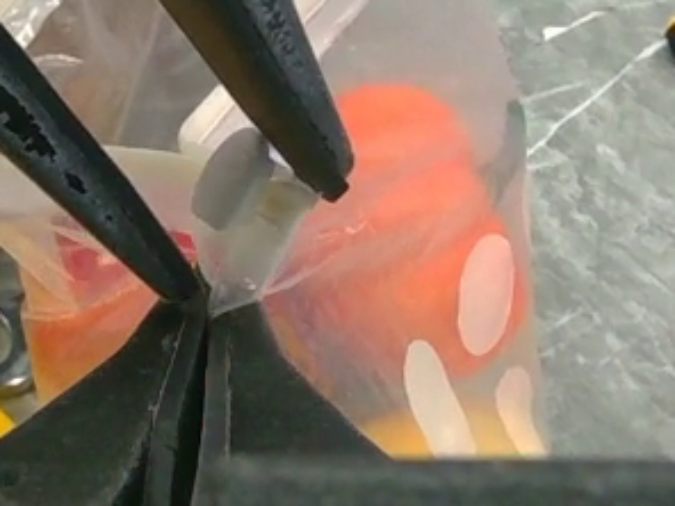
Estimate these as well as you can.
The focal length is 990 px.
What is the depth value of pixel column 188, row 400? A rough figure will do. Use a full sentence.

Looking through the camera, pixel column 188, row 400 is about 10cm away.

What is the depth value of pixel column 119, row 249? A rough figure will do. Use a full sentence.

Looking through the camera, pixel column 119, row 249 is about 11cm away.

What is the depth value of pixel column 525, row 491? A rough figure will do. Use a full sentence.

Looking through the camera, pixel column 525, row 491 is about 3cm away.

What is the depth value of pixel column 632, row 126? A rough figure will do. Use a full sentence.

Looking through the camera, pixel column 632, row 126 is about 54cm away.

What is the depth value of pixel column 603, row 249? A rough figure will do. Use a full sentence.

Looking through the camera, pixel column 603, row 249 is about 49cm away.

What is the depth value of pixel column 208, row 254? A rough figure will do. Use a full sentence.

Looking through the camera, pixel column 208, row 254 is about 13cm away.

